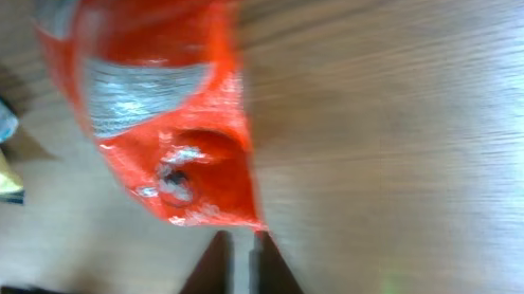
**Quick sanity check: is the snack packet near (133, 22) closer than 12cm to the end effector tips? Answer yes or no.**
Yes

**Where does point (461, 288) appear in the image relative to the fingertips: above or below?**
Below

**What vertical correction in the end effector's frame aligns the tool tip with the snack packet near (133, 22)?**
Up 5.3cm

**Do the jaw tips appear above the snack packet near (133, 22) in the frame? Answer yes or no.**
No

